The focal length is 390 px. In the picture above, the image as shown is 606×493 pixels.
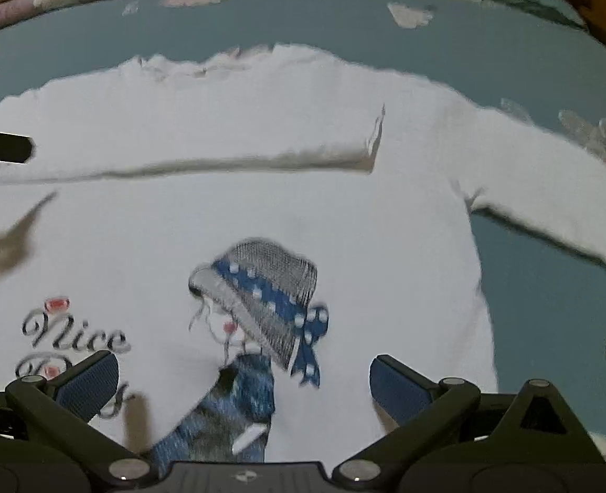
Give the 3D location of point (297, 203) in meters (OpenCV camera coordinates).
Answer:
(-0.003, -0.025, 0.229)

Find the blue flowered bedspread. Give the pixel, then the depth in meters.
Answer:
(311, 14), 0.505 meters

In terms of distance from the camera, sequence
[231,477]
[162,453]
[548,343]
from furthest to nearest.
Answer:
[548,343] → [162,453] → [231,477]

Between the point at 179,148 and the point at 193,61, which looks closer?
the point at 179,148

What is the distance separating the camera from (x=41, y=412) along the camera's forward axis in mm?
65

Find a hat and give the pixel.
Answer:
(259, 293)

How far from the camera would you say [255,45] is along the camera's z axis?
41.3 centimetres

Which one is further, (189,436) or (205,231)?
(205,231)

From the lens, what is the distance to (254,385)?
158mm

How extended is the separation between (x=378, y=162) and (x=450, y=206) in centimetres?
5.7

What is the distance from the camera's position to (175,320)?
0.582ft

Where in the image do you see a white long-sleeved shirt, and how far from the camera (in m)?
[165,241], 0.210 m

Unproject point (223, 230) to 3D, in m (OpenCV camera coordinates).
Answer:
(-0.044, -0.009, 0.214)

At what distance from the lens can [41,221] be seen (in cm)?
22.3

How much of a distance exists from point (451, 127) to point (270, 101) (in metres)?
0.147

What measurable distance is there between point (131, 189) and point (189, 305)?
0.107 m

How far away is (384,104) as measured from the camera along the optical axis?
0.980 ft

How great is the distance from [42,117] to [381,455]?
41.7 centimetres

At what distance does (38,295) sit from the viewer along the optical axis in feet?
0.600

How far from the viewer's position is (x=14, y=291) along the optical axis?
18.5 centimetres
